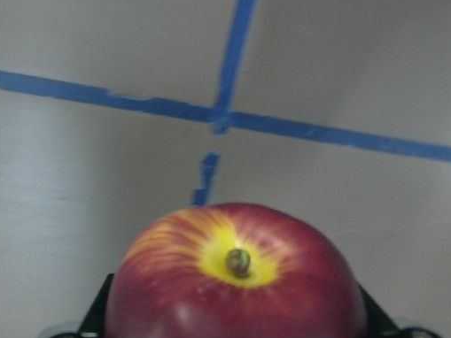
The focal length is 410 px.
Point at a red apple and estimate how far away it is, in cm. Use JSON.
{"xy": [234, 275], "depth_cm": 12.6}
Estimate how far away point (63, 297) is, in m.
0.267
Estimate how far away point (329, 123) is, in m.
0.241
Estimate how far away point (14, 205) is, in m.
0.241
